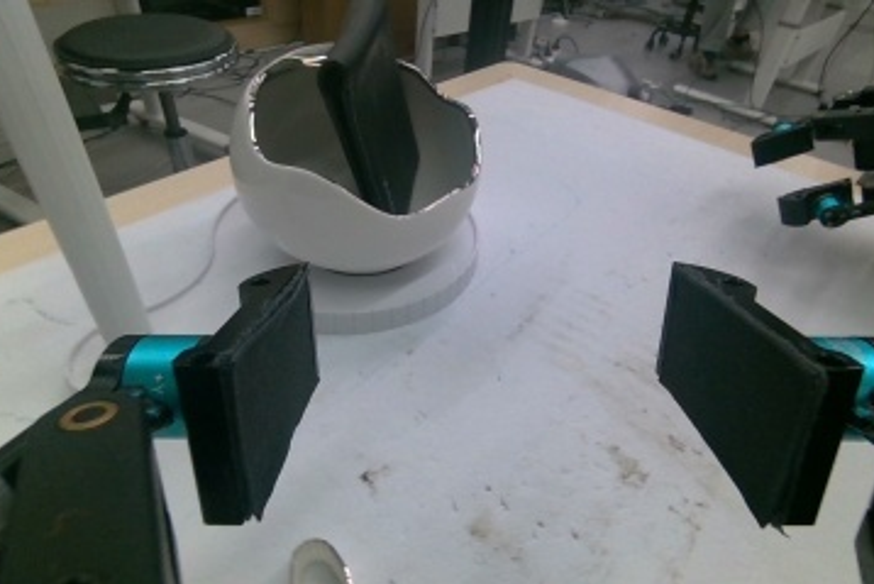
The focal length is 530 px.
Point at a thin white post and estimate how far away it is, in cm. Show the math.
Location: (50, 172)
Endpoints: (26, 175), (83, 148)
Apparent span = √((83 - 26)² + (175 - 148)²) = 63 px
True span ≈ 2.0 cm
Distance = focal length · true span / apparent span = 530 · 2.0 / 63 = 16.8 cm
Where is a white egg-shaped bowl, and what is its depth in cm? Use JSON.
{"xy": [352, 213], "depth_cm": 24.4}
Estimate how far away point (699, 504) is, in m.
0.227
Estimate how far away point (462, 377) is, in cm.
26.9
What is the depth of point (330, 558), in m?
0.190
